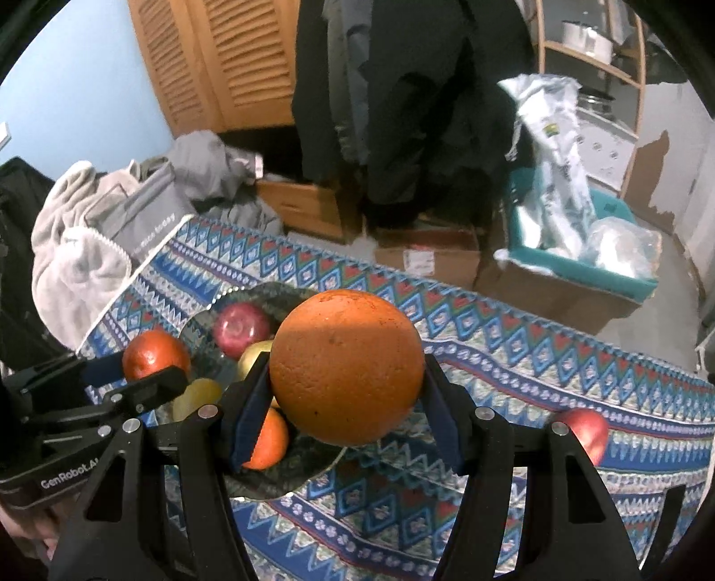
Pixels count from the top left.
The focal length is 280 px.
### What's nearer the camera in this picture, the point at [323, 162] or the point at [290, 136]?
point at [323, 162]

### What's nearer the camera in this picture, the point at [472, 198] or the point at [379, 359]?
point at [379, 359]

### What's nearer the camera in this picture, the point at [286, 278] or the point at [303, 357]?
point at [303, 357]

### Now find how far the point at [290, 136] is from the point at [323, 162]. Measure in centimeters. Number only.
43.6

